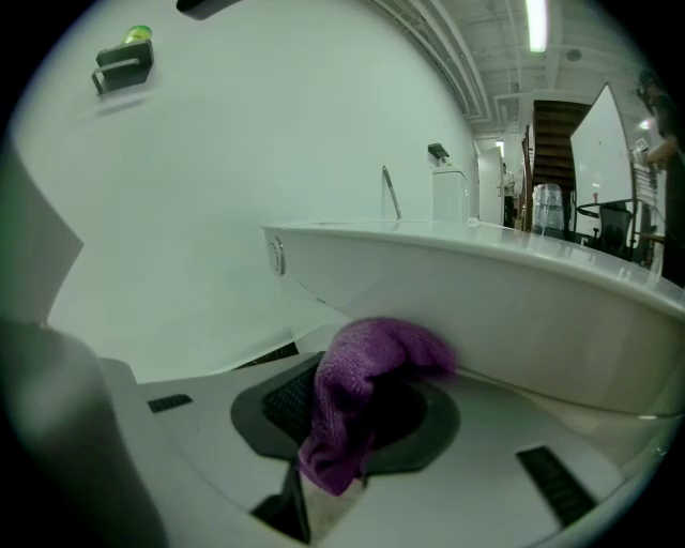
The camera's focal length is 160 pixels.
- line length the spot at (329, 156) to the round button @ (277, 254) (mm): 543
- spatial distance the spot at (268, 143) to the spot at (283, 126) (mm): 87
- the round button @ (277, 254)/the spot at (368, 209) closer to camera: round button @ (277, 254)
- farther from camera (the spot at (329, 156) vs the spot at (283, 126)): spot at (329, 156)
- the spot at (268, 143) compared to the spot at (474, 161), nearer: spot at (268, 143)
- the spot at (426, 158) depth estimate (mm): 1017
